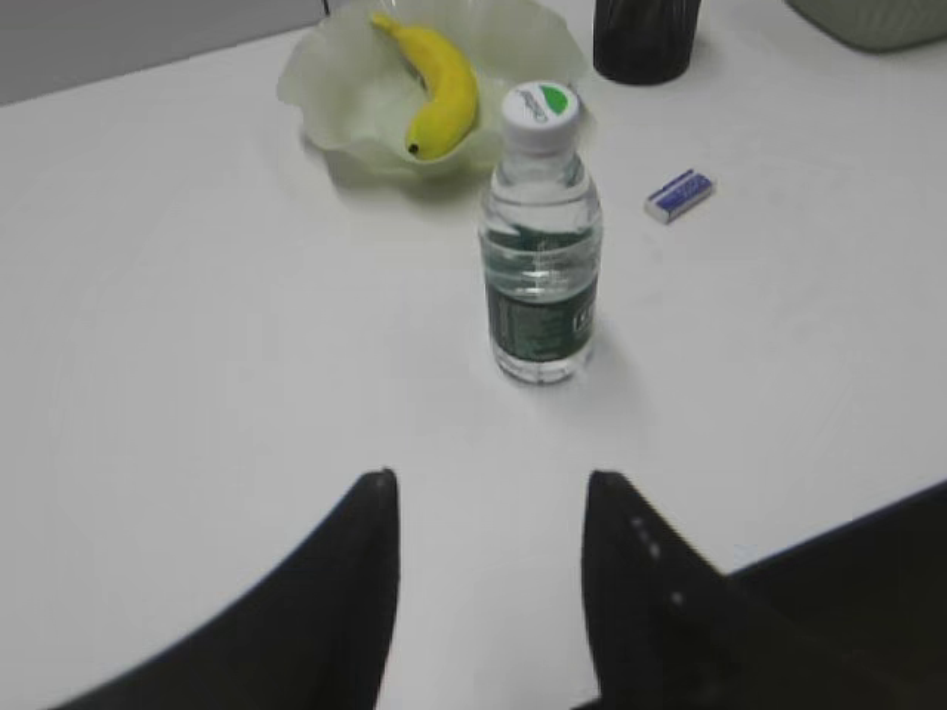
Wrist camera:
Query: If someone looked at this image through the back of the sheet, on which side of the banana seen at <438, 126> would they see the eraser seen at <688, 188>, right or left?
1) left
2) right
Result: 1)
Query: Which would survive longer if the image were gradually cropped from the right: the banana seen at <438, 126> or the eraser seen at <688, 188>?
1) the eraser
2) the banana
Result: 2)
